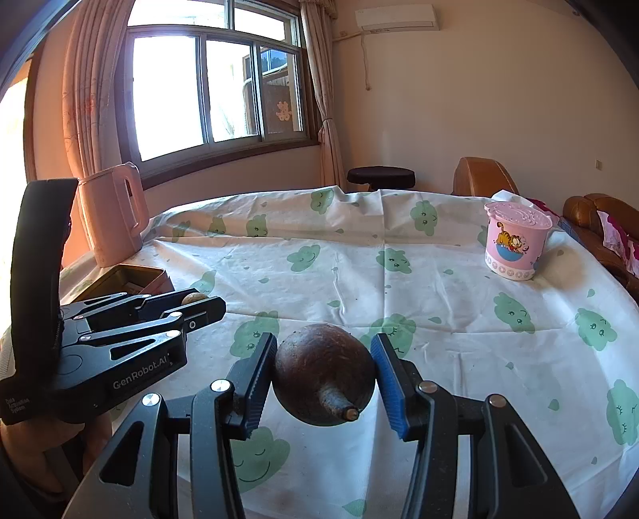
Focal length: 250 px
Between the point at (209, 144) and the point at (152, 355), the nearer to the camera turns out to be the point at (152, 355).
Between the point at (292, 76) and the point at (152, 224), the nearer to the camera turns out to be the point at (152, 224).
The depth of the point at (311, 182) is 218 cm.
